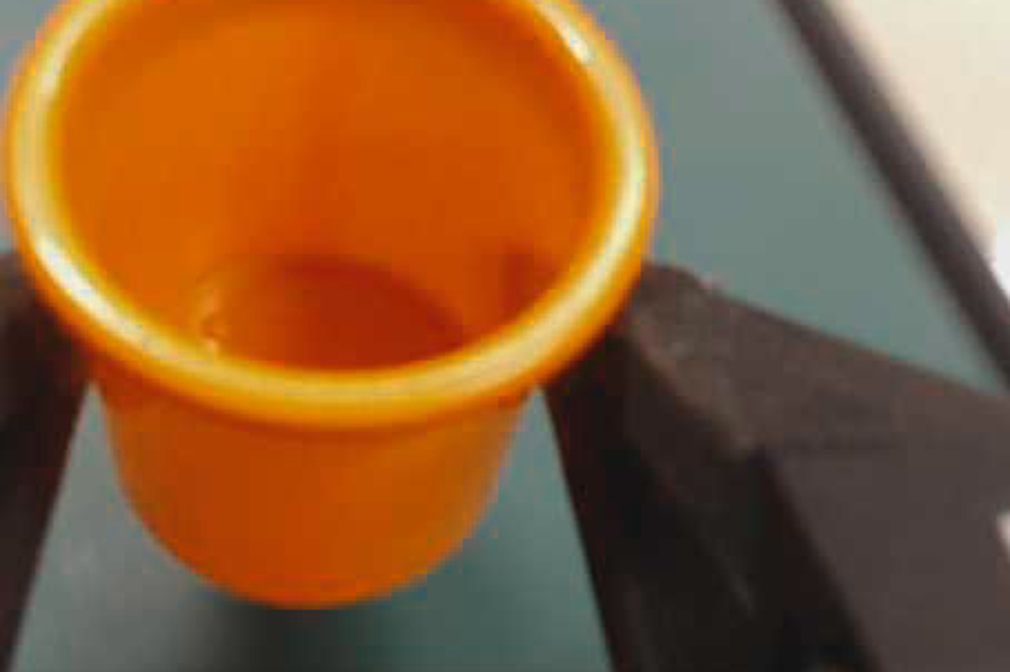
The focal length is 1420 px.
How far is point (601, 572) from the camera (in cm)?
13.8
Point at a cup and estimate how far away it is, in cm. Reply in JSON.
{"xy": [332, 161], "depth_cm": 14.7}
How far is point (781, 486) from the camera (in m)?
0.094
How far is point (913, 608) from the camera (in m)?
0.088
